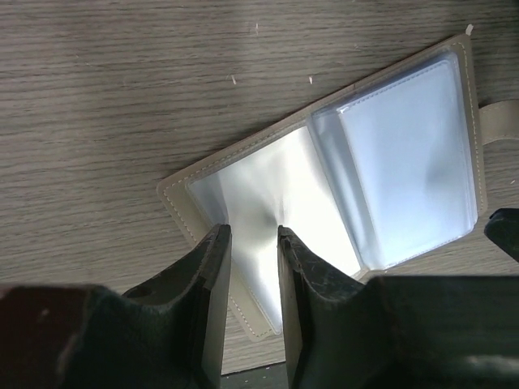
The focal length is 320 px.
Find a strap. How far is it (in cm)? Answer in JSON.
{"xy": [498, 117], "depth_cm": 16.9}
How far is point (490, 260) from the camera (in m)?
0.211
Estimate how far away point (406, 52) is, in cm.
14.6
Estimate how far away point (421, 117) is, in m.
0.146
